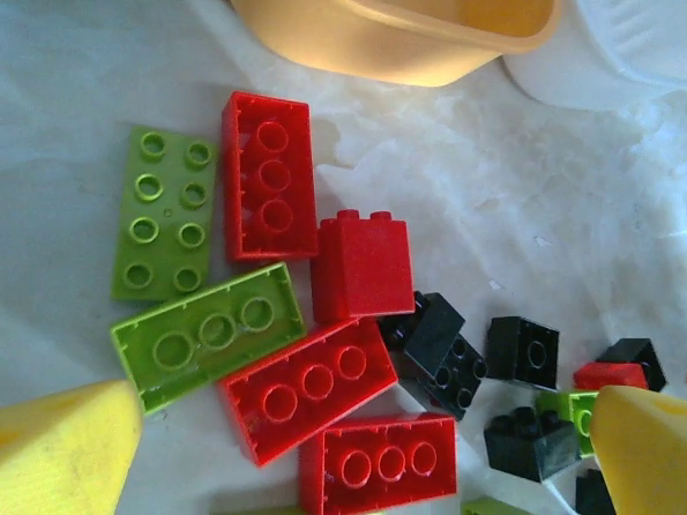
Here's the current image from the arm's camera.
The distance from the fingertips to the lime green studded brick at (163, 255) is 10.2 centimeters.
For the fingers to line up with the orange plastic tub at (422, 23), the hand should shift 2.1 centimeters right.
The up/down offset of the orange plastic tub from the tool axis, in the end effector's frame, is 7.1 centimeters up.
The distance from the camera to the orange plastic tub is 17.0 centimeters.
